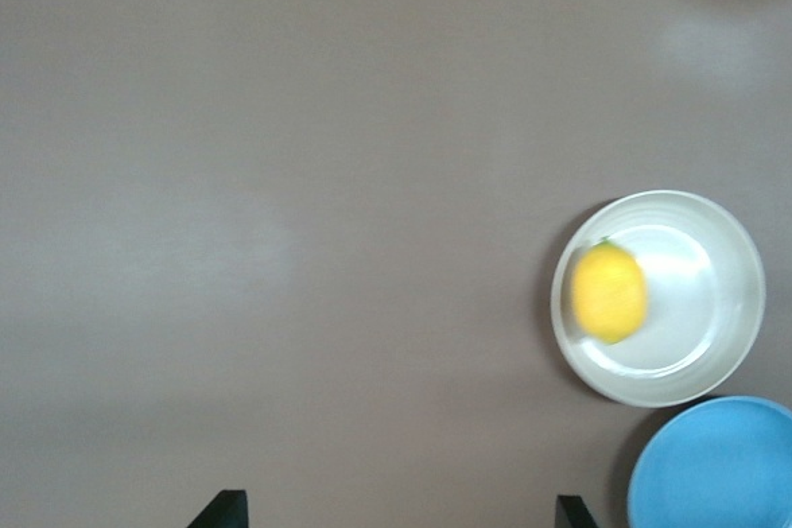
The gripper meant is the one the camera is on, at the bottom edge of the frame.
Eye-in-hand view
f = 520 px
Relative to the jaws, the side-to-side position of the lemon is 154 millimeters to the right.
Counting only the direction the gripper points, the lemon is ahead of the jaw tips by 275 millimeters.
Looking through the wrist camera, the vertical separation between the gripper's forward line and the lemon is 71 millimeters up.
